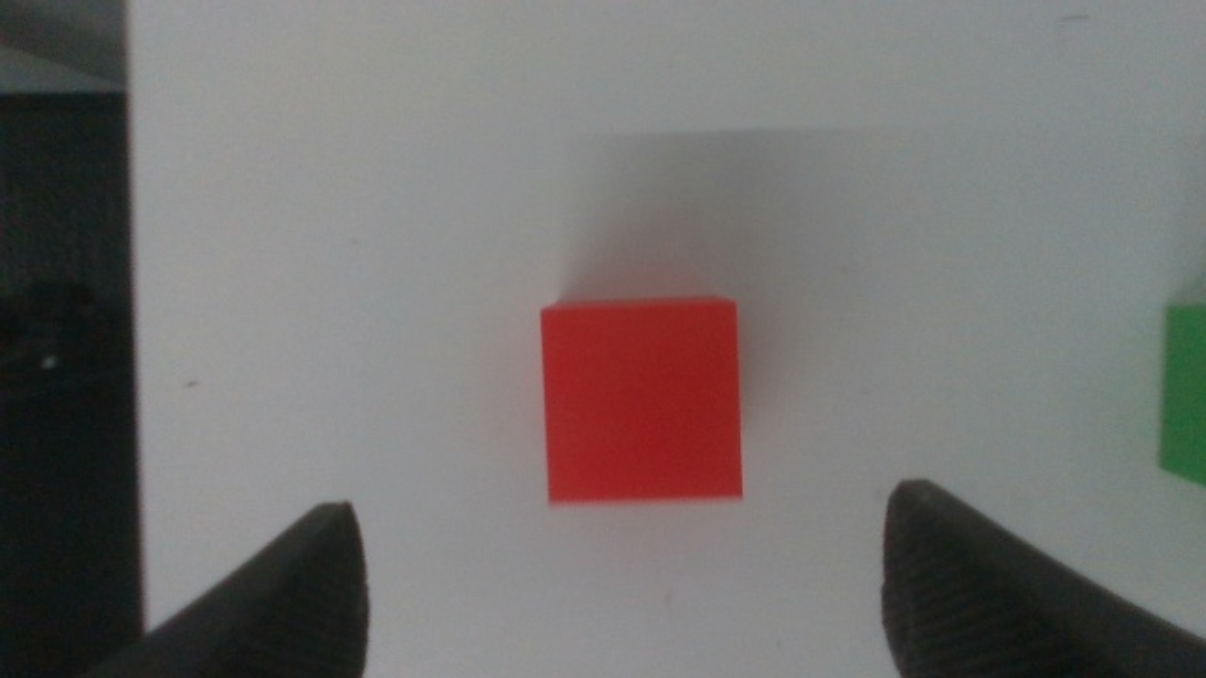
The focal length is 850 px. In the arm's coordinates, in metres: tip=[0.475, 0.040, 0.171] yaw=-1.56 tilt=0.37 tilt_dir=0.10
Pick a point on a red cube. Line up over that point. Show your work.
Red cube: at (641, 400)
Going straight down, the gripper lands at: (640, 453)
Gap right in the picture: about 0.001 m
Gap up in the picture: about 0.013 m
Picture right, in the arm's axes = (cos(yaw), sin(yaw)) = (cos(-1.56), sin(-1.56)) = (0.011, -1.000)
Picture up, in the arm's axes = (-sin(yaw), cos(yaw)) = (1.000, 0.011)
Move = gap right * picture right + gap up * picture up = 0.001 * (0.011, -1.000) + 0.013 * (1.000, 0.011) = (0.013, -0.001) m
New position = tip + move = (0.475, 0.040) + (0.013, -0.001) = (0.488, 0.039) m
Length of the move = sqrt(0.013^2 + (-0.001)^2) = 0.013 m
Lined up before moving (within 0.02 m)? 0.013 < 0.02, so yes
